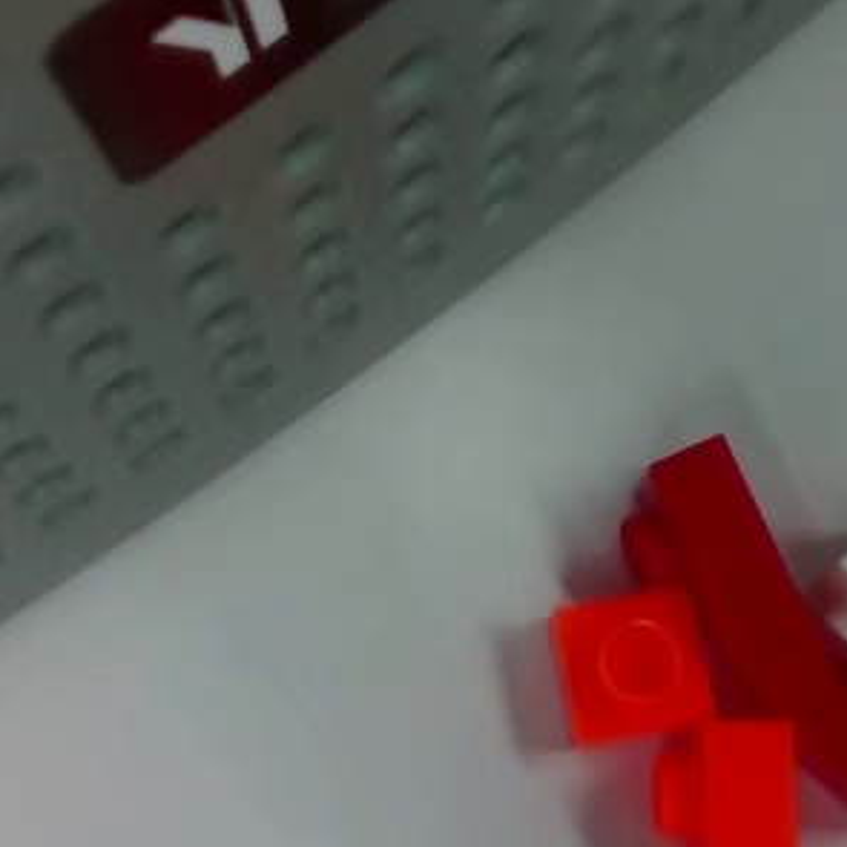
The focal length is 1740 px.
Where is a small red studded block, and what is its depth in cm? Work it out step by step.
Pixel: (727, 770)
Opposite edges: (656, 795), (793, 795)
Apparent size = 793 - 656 = 137 px
Physical size: about 1.4 cm
Depth = focal length * physical size / apparent size = 1740 * 1.4 / 137 = 17.8 cm
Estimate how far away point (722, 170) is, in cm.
20.9
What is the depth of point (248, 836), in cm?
19.7
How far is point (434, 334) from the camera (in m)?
0.206
